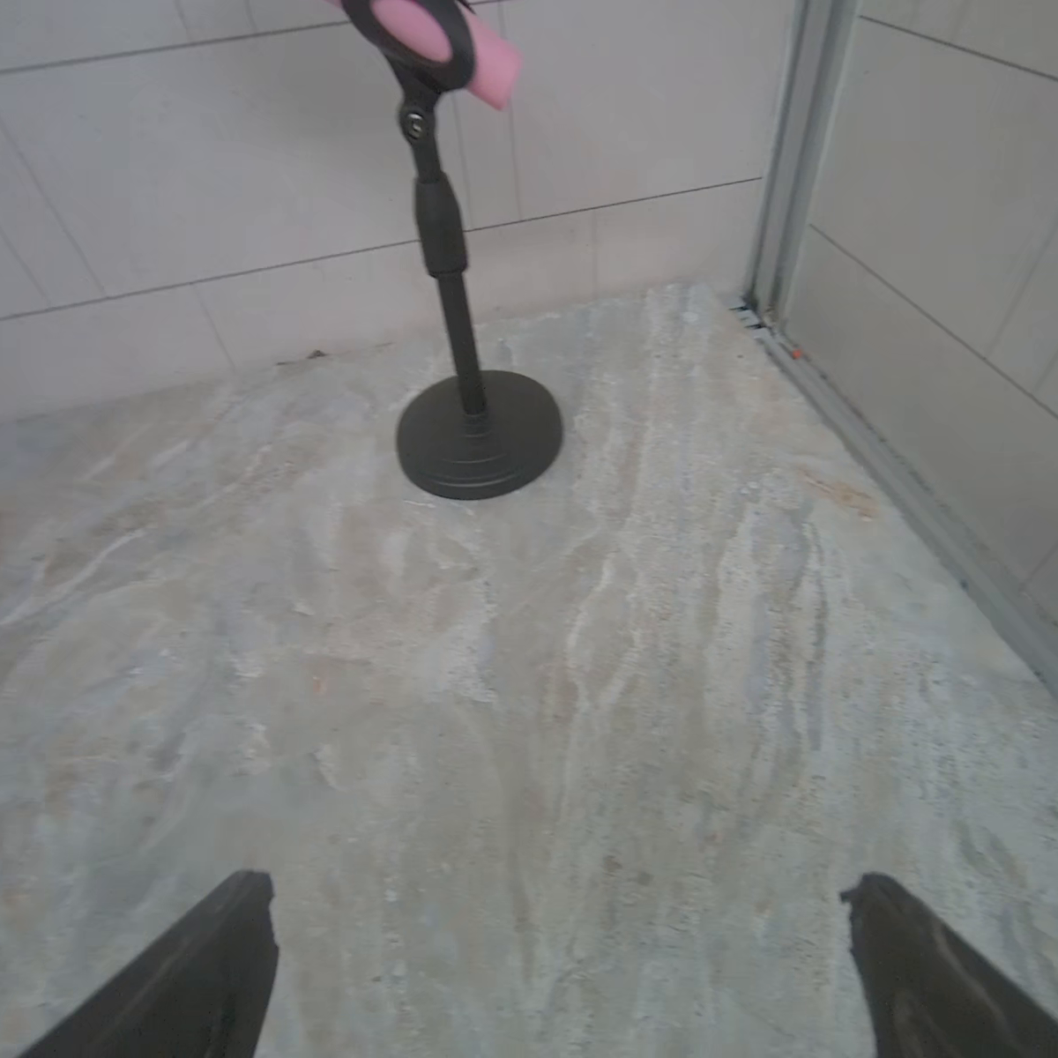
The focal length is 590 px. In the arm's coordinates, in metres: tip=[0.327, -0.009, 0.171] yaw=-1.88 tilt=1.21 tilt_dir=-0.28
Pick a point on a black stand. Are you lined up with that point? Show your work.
Black stand: pixel (484, 424)
Going straight down, the gripper lands at: (599, 1038)
Offset right in the image ~ -0.064 m
Offset up in the image ~ 0.315 m
Image right, in the arm's axes = (cos(yaw), sin(yaw)) = (cos(-1.88), sin(-1.88)) = (-0.304, -0.953)
Image up, in the arm's axes = (-sin(yaw), cos(yaw)) = (0.953, -0.304)
Move = offset right * image right + offset up * image up = -0.064 * (-0.304, -0.953) + 0.315 * (0.953, -0.304) = (0.320, -0.035) m
New position = tip + move = (0.327, -0.009) + (0.320, -0.035) = (0.647, -0.044) m
Length of the move = sqrt(0.320**2 + (-0.035)**2) = 0.322 m
Lined up (within 0.02 m)? 0.322 >= 0.02, so no
